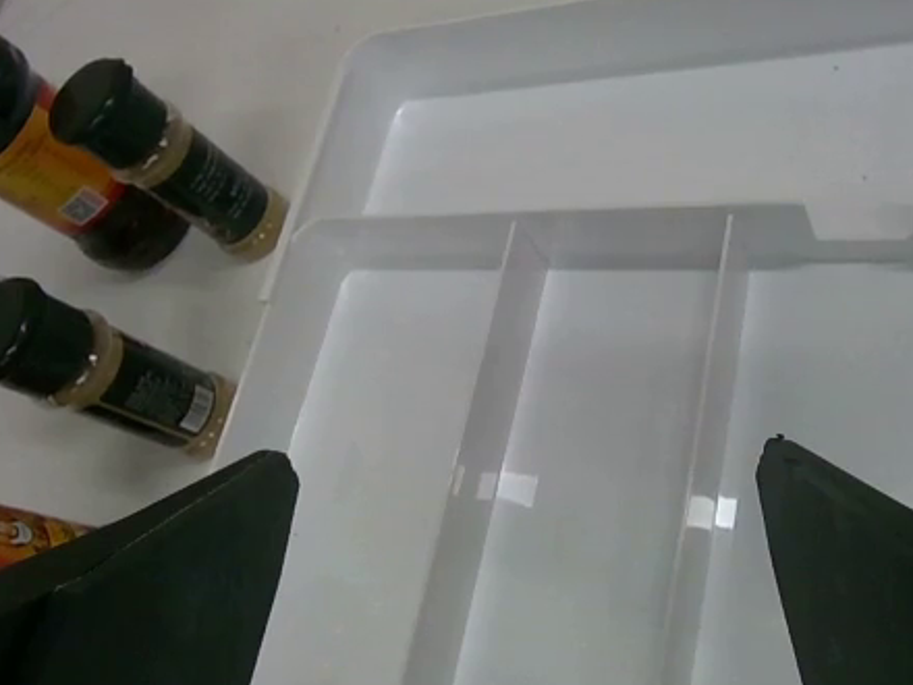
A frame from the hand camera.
Seen from the wrist camera, the small dark black-capped jar @ (x=30, y=341) is offset from the fingertips by 18cm to the left.
Looking through the camera, the small dark black-capped jar @ (x=30, y=341) is about 28cm away.
